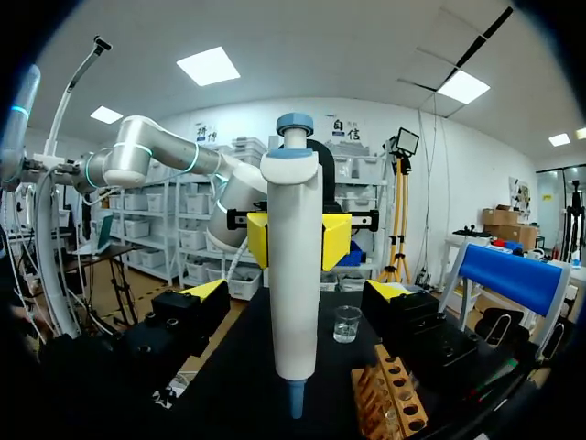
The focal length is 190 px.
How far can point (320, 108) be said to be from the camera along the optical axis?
2.329 m

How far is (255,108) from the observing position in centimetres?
241.8

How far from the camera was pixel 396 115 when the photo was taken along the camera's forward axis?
2.226 metres

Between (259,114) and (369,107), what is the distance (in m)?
1.541

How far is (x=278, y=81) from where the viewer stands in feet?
6.512

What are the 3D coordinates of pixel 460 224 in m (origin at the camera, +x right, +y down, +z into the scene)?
(2.492, 0.151, 2.171)

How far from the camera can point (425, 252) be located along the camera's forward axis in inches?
87.32

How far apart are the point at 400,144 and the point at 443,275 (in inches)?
75.24

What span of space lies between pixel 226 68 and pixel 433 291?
12.690 feet

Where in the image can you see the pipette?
(296, 275)

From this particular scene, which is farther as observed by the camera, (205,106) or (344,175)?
(205,106)

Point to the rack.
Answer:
(394, 394)

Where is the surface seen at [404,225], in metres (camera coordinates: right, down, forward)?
(1.162, 0.127, 1.867)

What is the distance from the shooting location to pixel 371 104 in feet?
7.410

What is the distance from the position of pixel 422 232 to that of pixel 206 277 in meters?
2.854

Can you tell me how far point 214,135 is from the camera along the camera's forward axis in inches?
97.67

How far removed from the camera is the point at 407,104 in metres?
2.134

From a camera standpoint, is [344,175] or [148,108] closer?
[344,175]

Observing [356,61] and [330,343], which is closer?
[330,343]

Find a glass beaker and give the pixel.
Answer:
(347, 324)
